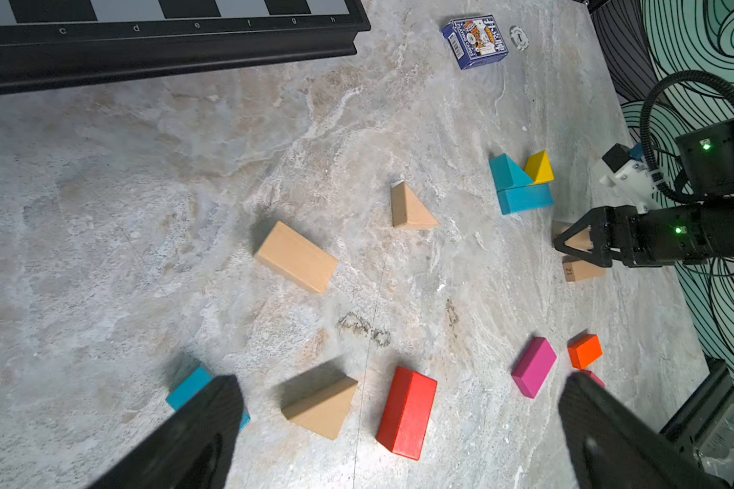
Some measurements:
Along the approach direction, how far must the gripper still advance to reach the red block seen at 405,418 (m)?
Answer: 0.105 metres
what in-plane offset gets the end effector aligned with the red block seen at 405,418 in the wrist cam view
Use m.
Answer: right by 0.007 metres, then down by 0.186 metres
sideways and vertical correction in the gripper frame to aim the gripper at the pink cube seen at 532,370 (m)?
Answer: right by 0.152 metres, then down by 0.237 metres
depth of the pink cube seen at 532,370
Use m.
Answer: 0.370 metres
